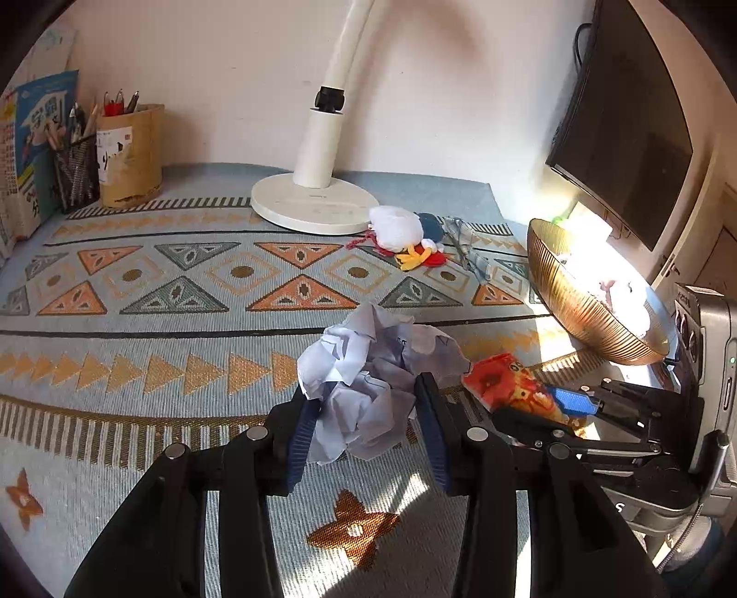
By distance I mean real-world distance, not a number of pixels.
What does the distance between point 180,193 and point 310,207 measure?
17.7 centimetres

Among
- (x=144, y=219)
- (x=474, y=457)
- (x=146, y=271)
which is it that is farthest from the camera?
(x=144, y=219)

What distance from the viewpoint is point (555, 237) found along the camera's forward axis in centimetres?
36.2

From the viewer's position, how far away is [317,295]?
0.695 ft

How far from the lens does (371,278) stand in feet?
0.80

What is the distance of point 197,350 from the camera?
0.15 metres

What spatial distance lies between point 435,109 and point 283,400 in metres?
0.44

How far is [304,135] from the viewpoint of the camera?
286 mm

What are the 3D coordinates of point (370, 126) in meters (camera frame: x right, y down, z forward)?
(0.008, -0.266, 0.355)

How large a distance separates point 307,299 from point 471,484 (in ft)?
0.55

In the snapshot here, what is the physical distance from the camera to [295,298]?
203 mm

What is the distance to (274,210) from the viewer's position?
0.855ft

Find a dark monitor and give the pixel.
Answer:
[622, 138]

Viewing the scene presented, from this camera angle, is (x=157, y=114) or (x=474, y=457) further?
(x=157, y=114)

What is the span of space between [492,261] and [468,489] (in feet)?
1.09

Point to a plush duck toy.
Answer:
(405, 234)

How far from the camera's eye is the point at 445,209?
430 mm

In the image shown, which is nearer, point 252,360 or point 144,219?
point 252,360

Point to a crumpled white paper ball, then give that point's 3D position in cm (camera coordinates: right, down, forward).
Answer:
(368, 367), at (0.1, 2.3, 10.6)

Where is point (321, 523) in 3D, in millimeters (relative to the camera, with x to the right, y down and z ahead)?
(-20, 98, 100)
